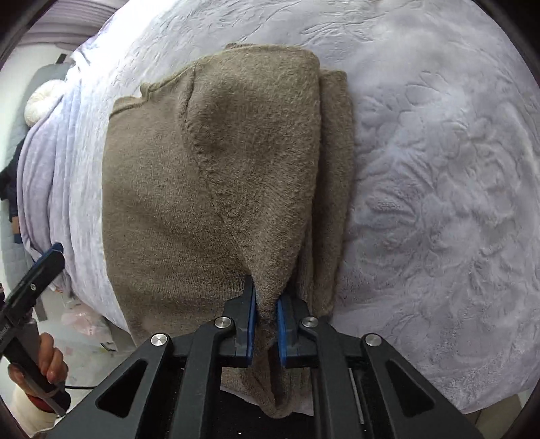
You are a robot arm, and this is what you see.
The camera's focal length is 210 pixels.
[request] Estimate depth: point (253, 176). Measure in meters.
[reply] 0.091 meters.
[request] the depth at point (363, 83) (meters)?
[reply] 0.089 meters.
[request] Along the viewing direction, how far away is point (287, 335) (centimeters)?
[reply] 6.9 centimeters.
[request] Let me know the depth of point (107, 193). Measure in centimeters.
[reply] 14.0 centimeters.
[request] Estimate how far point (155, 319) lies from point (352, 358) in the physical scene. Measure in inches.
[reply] 5.4 inches.
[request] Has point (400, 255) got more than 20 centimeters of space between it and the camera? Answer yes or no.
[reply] No.
